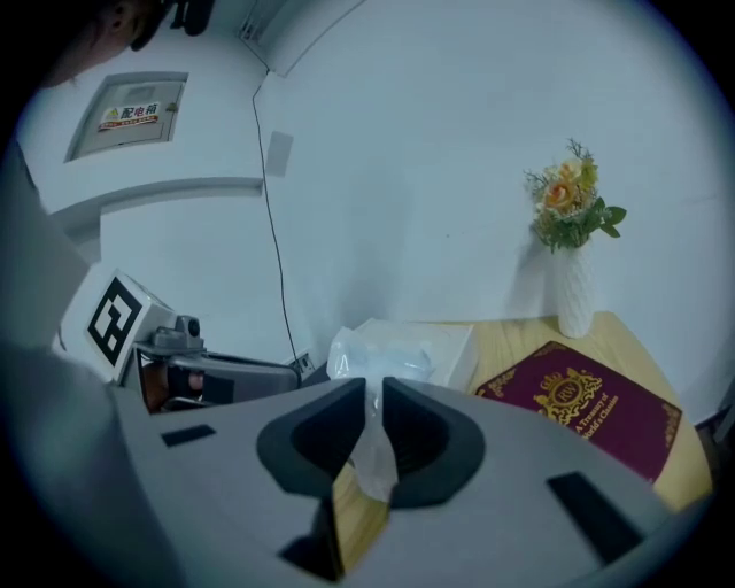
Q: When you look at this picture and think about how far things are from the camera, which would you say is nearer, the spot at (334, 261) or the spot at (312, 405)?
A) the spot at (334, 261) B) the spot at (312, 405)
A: B
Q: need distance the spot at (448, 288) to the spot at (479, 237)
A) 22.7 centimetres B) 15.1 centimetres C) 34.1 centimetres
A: B
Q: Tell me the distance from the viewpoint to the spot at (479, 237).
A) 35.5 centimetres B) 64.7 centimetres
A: A
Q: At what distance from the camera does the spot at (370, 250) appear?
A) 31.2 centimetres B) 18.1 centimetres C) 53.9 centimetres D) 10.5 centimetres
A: C
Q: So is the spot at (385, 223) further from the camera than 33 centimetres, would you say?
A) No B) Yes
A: B
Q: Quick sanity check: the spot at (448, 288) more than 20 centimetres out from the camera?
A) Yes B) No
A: A
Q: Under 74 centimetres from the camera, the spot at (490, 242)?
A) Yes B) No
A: A
